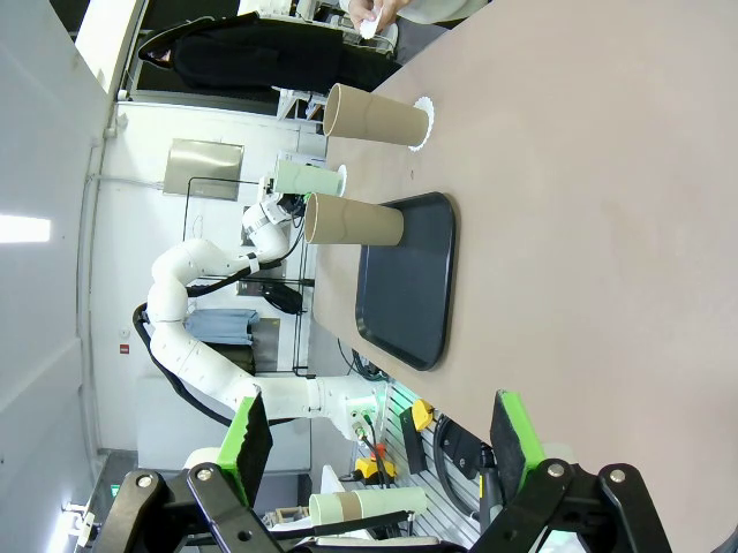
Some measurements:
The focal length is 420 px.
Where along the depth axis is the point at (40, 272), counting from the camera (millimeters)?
2512 mm.
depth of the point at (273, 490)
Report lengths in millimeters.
4504 mm.
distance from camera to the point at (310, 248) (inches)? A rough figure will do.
178 in.
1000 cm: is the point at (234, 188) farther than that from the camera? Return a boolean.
False
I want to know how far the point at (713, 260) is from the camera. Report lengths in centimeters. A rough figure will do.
23 cm.
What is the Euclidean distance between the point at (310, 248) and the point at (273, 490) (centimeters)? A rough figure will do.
288 cm.
